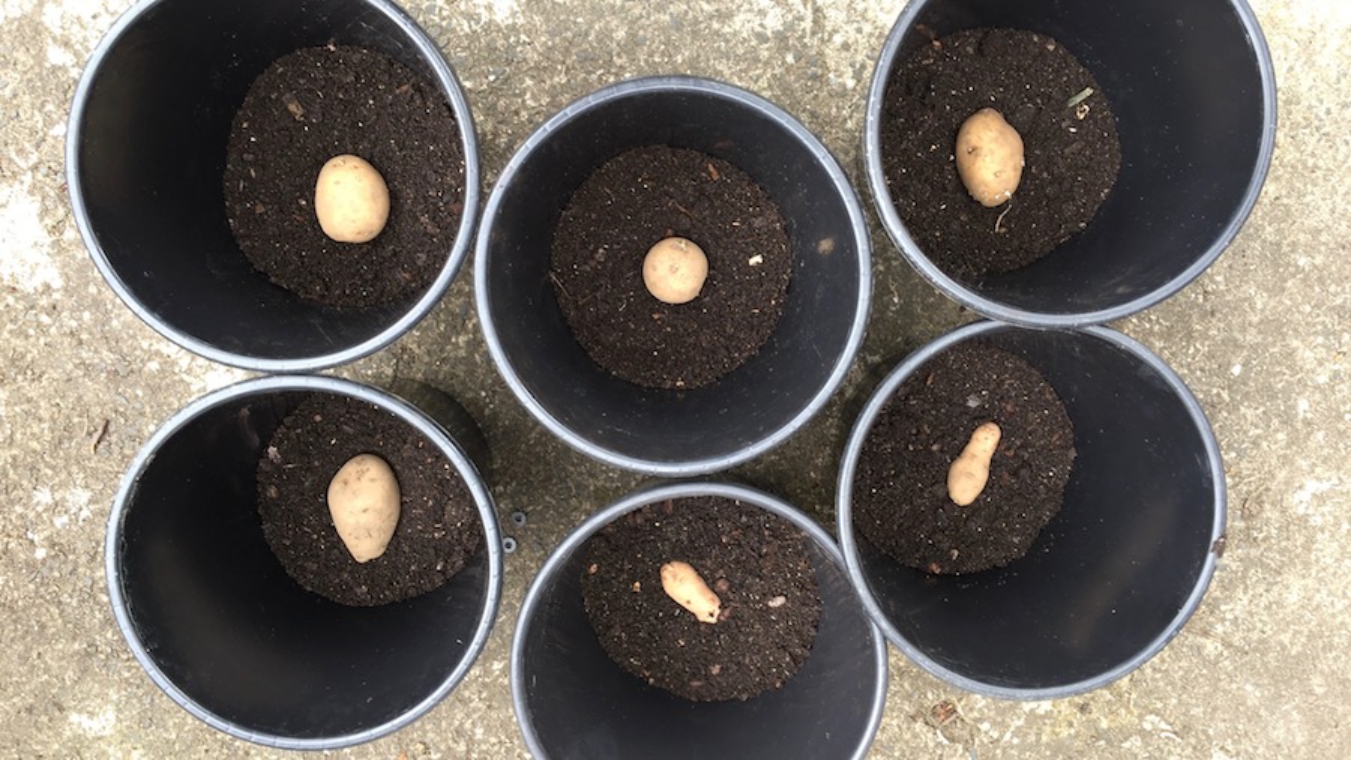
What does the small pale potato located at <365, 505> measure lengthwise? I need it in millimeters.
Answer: 81
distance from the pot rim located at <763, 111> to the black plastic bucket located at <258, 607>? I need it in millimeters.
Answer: 531
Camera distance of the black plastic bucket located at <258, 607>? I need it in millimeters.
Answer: 902
